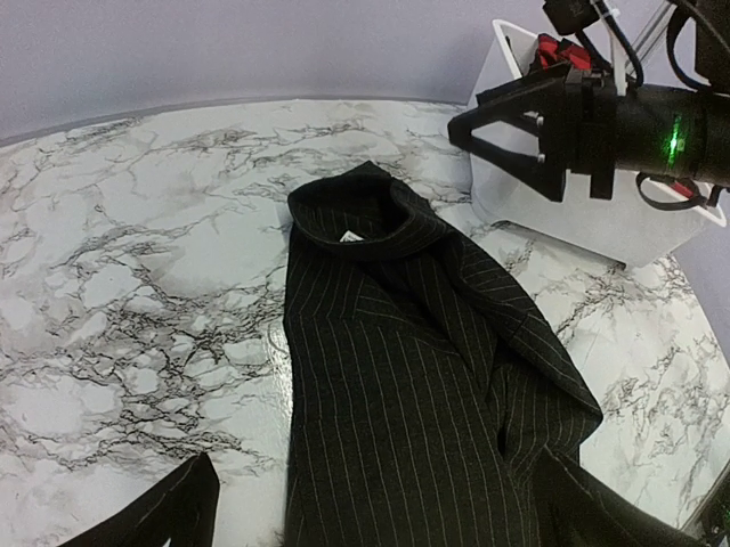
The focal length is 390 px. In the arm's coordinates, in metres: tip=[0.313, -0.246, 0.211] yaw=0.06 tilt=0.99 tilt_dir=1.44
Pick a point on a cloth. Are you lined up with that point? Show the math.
Cloth: at (439, 388)
Where the gripper would land if it went straight down: (308, 483)
Offset right in the picture ~ 0.091 m
Offset up in the picture ~ 0.069 m
Picture right, in the arm's axes = (cos(yaw), sin(yaw)) = (cos(0.06), sin(0.06)) = (0.998, 0.060)
Picture up, in the arm's axes = (-sin(yaw), cos(yaw)) = (-0.060, 0.998)
Move = offset right * picture right + offset up * picture up = 0.091 * (0.998, 0.060) + 0.069 * (-0.060, 0.998) = (0.087, 0.074) m
Target = tip + move = (0.313, -0.246) + (0.087, 0.074) = (0.400, -0.172) m
Distance to move = sqrt(0.087**2 + 0.074**2) = 0.114 m
Lined up (within 0.02 m)? 0.114 >= 0.02, so no
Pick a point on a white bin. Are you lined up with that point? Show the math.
White bin: at (622, 228)
Where the gripper would land if it went straight down: (308, 483)
Offset right in the picture ~ 0.345 m
Offset up in the picture ~ 0.250 m
Picture right, in the arm's axes = (cos(yaw), sin(yaw)) = (cos(0.06), sin(0.06)) = (0.998, 0.060)
Picture up, in the arm's axes = (-sin(yaw), cos(yaw)) = (-0.060, 0.998)
Move = offset right * picture right + offset up * picture up = 0.345 * (0.998, 0.060) + 0.250 * (-0.060, 0.998) = (0.329, 0.270) m
Target = tip + move = (0.313, -0.246) + (0.329, 0.270) = (0.642, 0.024) m
Distance to move = sqrt(0.329**2 + 0.270**2) = 0.426 m
Lined up (within 0.02 m)? 0.426 >= 0.02, so no
